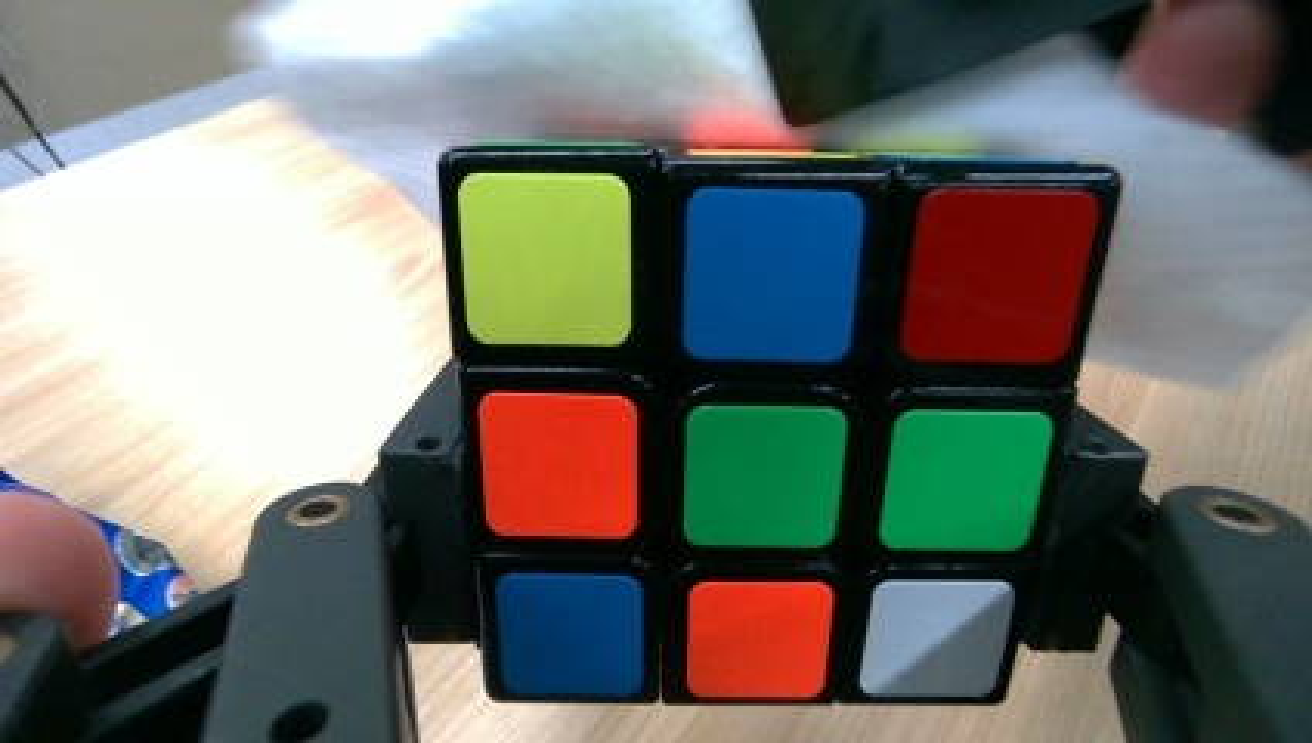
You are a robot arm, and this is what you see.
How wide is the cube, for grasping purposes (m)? 0.062 metres
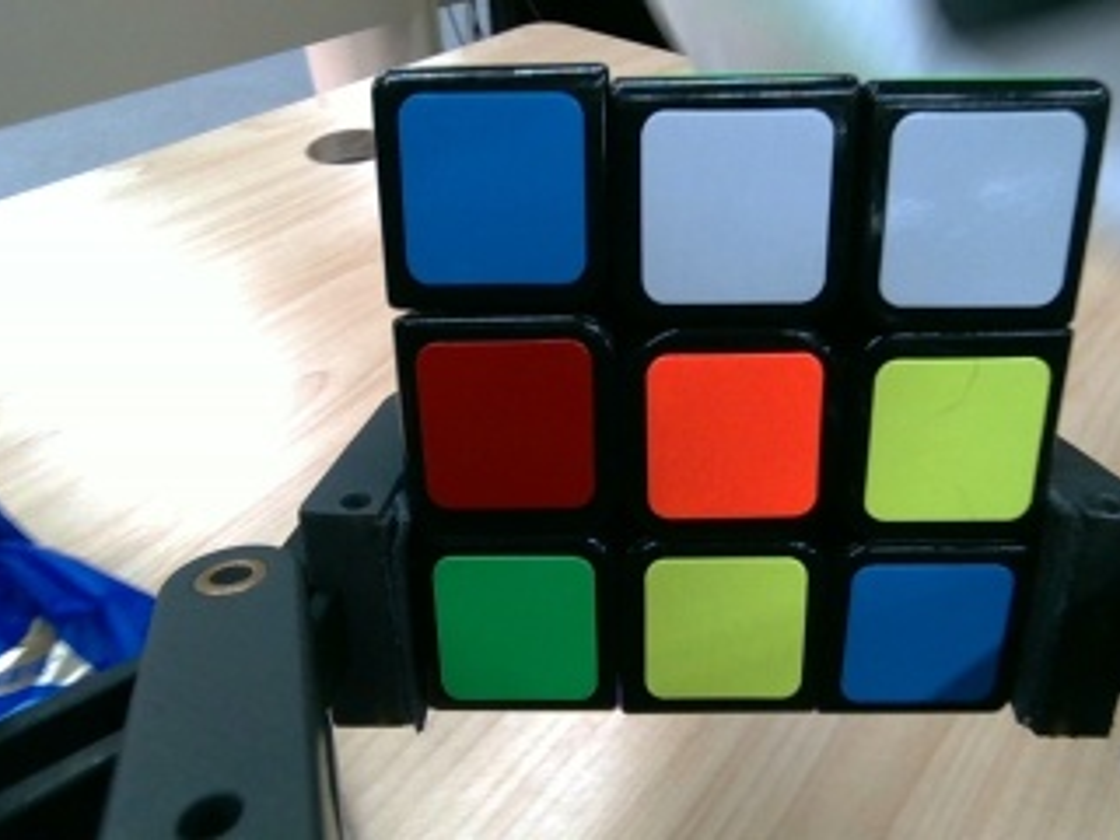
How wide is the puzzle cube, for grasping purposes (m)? 0.063 metres
